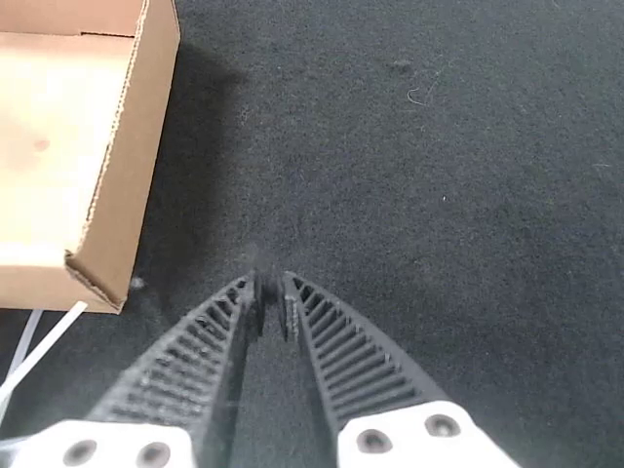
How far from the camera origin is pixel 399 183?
0.210 meters

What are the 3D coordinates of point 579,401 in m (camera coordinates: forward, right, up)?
(0.172, 0.106, -0.067)

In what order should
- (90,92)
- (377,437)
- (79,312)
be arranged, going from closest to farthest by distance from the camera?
(377,437), (79,312), (90,92)

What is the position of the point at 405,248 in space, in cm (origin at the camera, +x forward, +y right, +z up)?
(19.5, 4.3, -0.9)

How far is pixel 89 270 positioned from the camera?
0.139 metres

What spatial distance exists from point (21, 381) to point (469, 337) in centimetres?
17.2

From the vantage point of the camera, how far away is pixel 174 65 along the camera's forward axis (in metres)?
0.228

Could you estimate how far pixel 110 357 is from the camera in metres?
0.168

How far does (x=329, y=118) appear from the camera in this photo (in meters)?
0.225

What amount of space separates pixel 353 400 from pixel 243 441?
0.088 m

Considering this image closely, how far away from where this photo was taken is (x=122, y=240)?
16.7 cm

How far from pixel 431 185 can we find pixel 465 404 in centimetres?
9.7

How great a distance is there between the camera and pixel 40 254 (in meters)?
0.128

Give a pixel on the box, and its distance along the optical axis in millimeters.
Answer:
[107, 194], 149 millimeters

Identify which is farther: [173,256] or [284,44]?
[284,44]

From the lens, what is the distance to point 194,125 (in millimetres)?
217

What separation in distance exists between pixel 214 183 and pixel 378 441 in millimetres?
150

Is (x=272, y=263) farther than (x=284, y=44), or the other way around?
(x=284, y=44)
